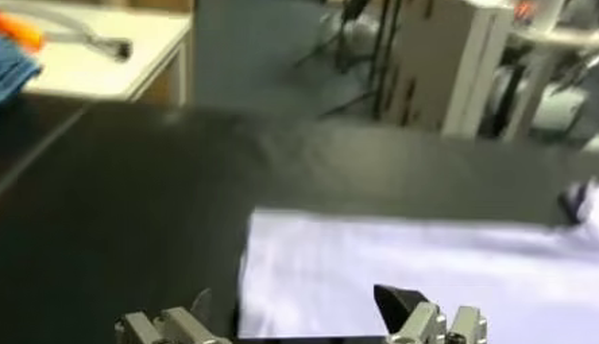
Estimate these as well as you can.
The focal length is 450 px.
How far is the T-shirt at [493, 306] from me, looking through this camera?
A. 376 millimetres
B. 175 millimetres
A. 376 millimetres
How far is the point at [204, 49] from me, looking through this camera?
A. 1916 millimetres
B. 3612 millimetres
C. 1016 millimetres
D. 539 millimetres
B. 3612 millimetres
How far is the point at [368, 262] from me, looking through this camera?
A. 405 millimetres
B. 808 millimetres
A. 405 millimetres
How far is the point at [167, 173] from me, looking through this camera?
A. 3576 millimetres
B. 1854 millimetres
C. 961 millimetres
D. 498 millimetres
D. 498 millimetres
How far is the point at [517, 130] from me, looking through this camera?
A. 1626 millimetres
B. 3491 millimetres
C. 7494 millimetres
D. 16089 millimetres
A. 1626 millimetres
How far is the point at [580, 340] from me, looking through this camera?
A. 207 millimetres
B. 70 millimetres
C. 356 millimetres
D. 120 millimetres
C. 356 millimetres
